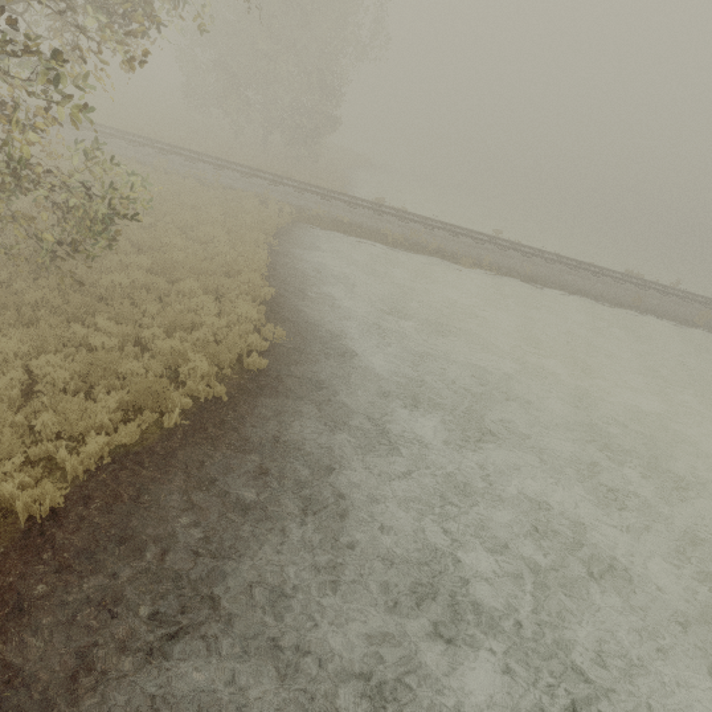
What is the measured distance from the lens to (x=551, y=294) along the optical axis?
22.5 m

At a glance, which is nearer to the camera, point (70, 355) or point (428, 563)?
point (428, 563)

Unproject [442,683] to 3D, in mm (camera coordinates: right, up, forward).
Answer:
(1085, -4130, 5173)

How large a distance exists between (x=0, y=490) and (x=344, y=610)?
4.74 metres

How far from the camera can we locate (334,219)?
2100 centimetres

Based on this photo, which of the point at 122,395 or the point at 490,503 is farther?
the point at 490,503

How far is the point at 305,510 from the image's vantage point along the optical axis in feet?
21.9

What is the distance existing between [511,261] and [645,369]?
8.31 metres

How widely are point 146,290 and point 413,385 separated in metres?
7.23

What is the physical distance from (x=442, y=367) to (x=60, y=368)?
30.4ft

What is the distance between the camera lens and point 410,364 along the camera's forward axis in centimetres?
1186

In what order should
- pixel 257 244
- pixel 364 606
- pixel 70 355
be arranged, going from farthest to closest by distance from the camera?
pixel 257 244, pixel 70 355, pixel 364 606

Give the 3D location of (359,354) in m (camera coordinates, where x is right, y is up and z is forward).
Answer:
(0.06, 0.03, 11.44)

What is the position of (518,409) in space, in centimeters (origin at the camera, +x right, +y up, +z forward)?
(435, -148, 1164)

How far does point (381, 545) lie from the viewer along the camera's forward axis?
658cm

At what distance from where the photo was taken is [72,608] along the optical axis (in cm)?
452

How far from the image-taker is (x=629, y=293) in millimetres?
23955

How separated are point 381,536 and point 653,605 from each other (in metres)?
4.93

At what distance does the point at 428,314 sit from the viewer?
1558 centimetres

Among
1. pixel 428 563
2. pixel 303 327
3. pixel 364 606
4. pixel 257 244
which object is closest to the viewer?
pixel 364 606

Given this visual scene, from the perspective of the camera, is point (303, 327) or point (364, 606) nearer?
point (364, 606)

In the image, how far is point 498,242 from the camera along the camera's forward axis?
2383 cm
